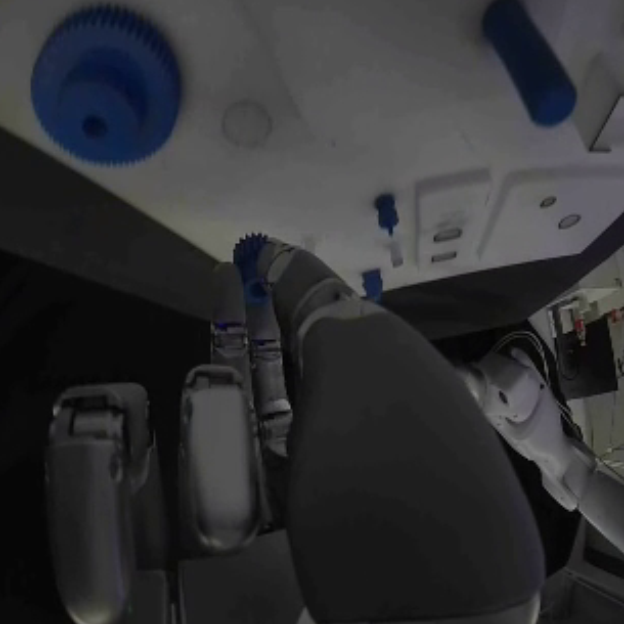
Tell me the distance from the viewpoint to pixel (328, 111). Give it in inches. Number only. 4.3
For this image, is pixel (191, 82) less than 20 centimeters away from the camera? Yes
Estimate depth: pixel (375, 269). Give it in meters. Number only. 0.275
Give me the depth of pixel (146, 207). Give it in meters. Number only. 0.151
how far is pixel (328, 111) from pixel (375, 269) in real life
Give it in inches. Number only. 7.1
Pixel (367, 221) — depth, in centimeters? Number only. 20.3
